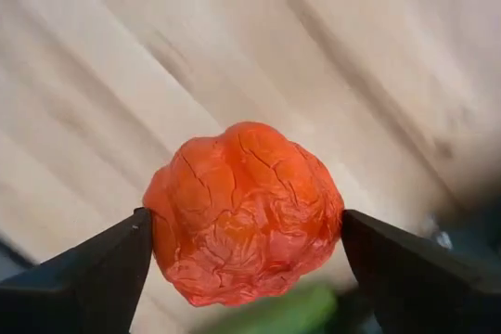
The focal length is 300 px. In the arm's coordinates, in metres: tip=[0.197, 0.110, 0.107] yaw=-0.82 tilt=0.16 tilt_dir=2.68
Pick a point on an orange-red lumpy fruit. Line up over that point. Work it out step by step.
Orange-red lumpy fruit: at (244, 213)
Going straight down, the gripper lands at: (251, 219)
Gap right in the picture ≈ -0.001 m
Gap up in the picture ≈ 0.011 m
Picture right, in the arm's axes = (cos(yaw), sin(yaw)) = (cos(-0.82), sin(-0.82)) = (0.682, -0.731)
Picture up, in the arm's axes = (-sin(yaw), cos(yaw)) = (0.731, 0.682)
Move = gap right * picture right + gap up * picture up = -0.001 * (0.682, -0.731) + 0.011 * (0.731, 0.682) = (0.007, 0.008) m
Target = tip + move = (0.197, 0.110) + (0.007, 0.008) = (0.204, 0.118) m
Distance to move = sqrt(0.007^2 + 0.008^2) = 0.011 m
Lined up already (within 0.02 m)? 0.011 < 0.02, so yes
